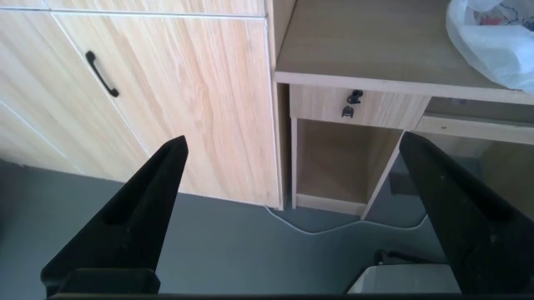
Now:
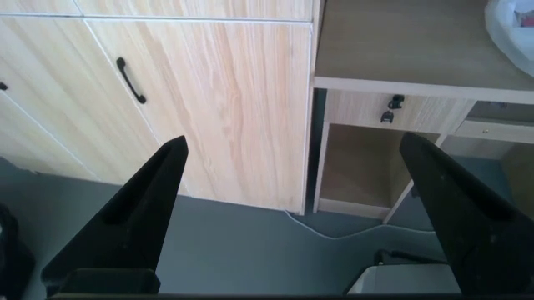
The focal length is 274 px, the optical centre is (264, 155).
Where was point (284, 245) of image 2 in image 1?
[262, 239]
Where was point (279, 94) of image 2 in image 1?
[243, 88]
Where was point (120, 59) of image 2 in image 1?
[89, 53]
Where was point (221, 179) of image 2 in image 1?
[199, 173]
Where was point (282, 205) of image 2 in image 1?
[260, 200]
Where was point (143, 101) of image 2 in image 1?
[116, 94]
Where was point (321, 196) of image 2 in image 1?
[298, 191]
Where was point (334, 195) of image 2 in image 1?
[311, 191]
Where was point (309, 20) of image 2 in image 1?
[263, 15]
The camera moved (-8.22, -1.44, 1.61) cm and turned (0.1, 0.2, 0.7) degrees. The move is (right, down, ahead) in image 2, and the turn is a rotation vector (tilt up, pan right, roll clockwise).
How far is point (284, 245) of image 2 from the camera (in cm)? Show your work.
Same point in image 1: (262, 239)
Lens distortion: small
Without the rotation = (262, 239) rotated by (-0.1, -0.2, -0.7) degrees = (262, 240)
Disparity in x = 262 - 284 = -22 px
Pixels from centre = 262 - 264 = -2 px
Depth = (focal length * move right - pixels from centre * move ahead) / disparity = (274 * (-8.22) - (-2) * 1.61) / (-22) = (-2252.28 - (-3.22)) / (-22) = -2249.06 / (-22) = 102.2 cm
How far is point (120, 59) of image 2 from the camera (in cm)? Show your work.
Same point in image 1: (89, 53)
Lens distortion: small
Without the rotation = (89, 53) rotated by (-0.1, -0.2, -0.7) degrees = (87, 55)
Disparity in x = 87 - 120 = -33 px
Pixels from centre = 87 - 264 = -177 px
Depth = (focal length * move right - pixels from centre * move ahead) / disparity = (274 * (-8.22) - (-177) * 1.61) / (-33) = (-2252.28 - (-284.97)) / (-33) = -1967.31 / (-33) = 59.6 cm
